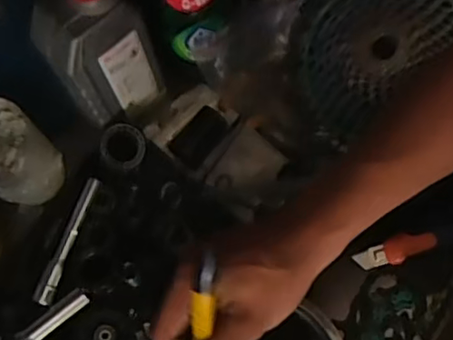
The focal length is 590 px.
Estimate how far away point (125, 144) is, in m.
0.57
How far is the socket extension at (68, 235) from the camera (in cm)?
55.4
